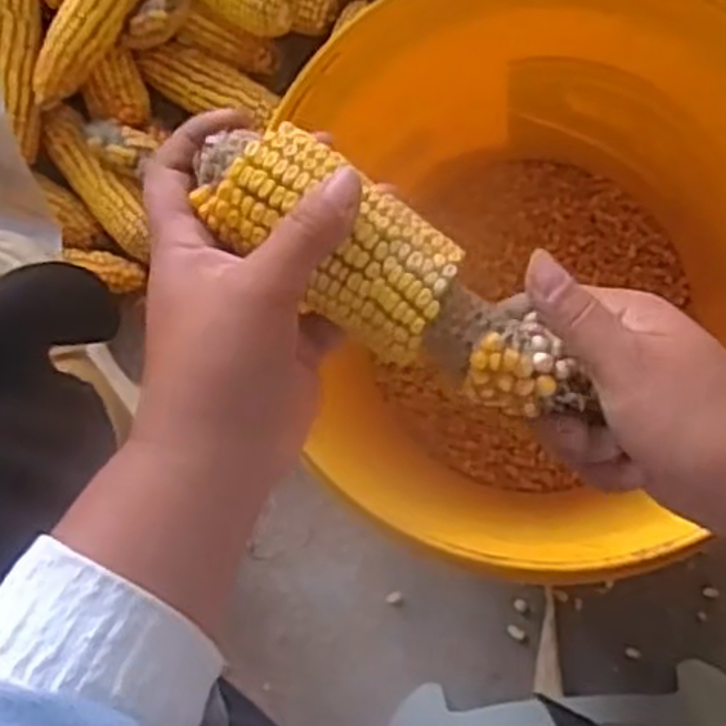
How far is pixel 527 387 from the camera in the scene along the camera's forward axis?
1.162ft

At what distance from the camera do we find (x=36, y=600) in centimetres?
31.1

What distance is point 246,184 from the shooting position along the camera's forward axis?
35.2 cm

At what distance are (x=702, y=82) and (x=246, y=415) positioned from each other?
34.9 cm

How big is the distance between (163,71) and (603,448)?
0.59 metres

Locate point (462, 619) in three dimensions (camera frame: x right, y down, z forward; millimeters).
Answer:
(80, 202, 787)

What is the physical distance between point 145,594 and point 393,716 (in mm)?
522

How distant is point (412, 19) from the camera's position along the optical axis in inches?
19.55

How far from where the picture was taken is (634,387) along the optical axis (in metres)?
0.34

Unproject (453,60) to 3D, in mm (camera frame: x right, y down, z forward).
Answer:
(52, -172, 551)

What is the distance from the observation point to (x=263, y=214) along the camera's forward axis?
0.35 m

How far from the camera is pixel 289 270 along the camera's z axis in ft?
1.08

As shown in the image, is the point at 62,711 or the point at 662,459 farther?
the point at 662,459

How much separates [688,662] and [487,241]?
354 mm

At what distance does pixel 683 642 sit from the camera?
0.75m

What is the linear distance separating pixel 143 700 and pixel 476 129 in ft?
1.58

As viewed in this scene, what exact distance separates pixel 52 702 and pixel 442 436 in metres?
0.49

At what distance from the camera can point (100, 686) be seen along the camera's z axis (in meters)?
0.30

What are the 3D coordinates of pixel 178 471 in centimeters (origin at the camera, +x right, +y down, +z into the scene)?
(-5.9, 3.5, 32.3)
